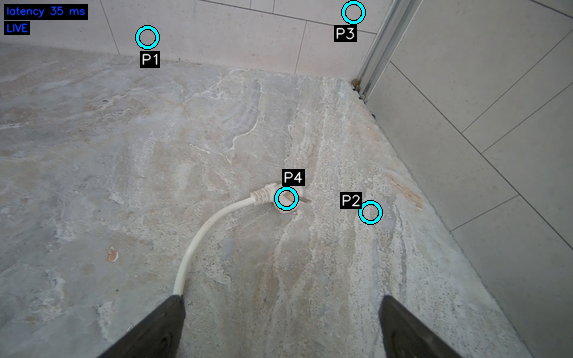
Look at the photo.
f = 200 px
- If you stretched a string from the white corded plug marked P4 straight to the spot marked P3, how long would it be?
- about 35.9 cm
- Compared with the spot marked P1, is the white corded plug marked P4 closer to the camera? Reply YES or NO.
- YES
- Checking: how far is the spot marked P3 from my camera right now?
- about 35.1 cm
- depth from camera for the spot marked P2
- about 23.0 cm
